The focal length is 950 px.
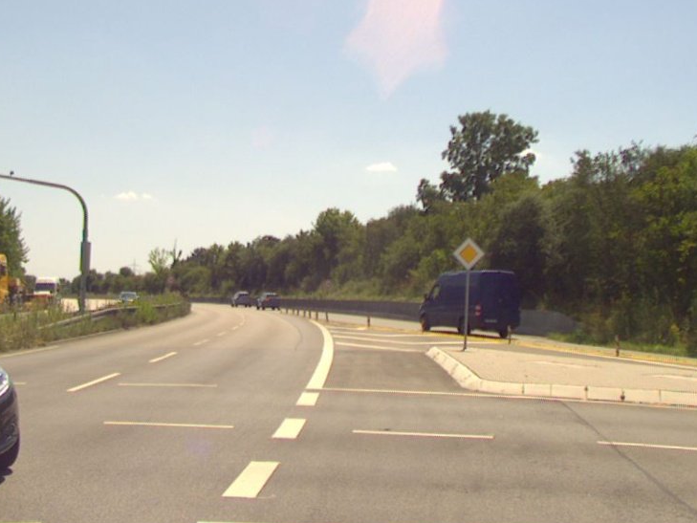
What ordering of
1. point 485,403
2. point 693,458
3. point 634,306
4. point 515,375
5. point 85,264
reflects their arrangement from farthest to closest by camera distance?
point 634,306 > point 85,264 > point 515,375 > point 485,403 > point 693,458

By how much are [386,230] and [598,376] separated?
2094 inches

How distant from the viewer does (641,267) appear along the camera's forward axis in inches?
1596

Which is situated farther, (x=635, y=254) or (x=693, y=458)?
(x=635, y=254)

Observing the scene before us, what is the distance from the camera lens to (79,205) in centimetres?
3506

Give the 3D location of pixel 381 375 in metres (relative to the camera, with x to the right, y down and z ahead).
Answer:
(0.58, 2.12, 18.51)

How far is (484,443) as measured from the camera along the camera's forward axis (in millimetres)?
10198

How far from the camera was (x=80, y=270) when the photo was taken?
35.2 metres

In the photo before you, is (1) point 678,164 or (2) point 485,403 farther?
(1) point 678,164

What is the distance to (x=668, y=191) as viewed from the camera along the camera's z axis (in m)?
39.8

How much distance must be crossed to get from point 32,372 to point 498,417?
912 cm

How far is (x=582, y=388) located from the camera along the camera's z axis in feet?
49.5

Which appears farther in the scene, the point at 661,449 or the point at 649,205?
the point at 649,205

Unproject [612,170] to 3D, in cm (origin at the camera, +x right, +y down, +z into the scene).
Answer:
(1078, -363, 4147)

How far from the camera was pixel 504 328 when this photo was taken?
37.5 m

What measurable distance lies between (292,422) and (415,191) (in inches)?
2349

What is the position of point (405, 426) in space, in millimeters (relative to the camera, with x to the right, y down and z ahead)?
(646, 1887, 11327)

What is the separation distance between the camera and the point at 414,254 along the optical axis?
6438cm

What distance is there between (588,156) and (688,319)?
862cm

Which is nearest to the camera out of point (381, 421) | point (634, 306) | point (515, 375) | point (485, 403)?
point (381, 421)

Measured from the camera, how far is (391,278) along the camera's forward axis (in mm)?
68555

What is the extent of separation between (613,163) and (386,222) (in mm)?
31684

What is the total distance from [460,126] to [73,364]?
182ft
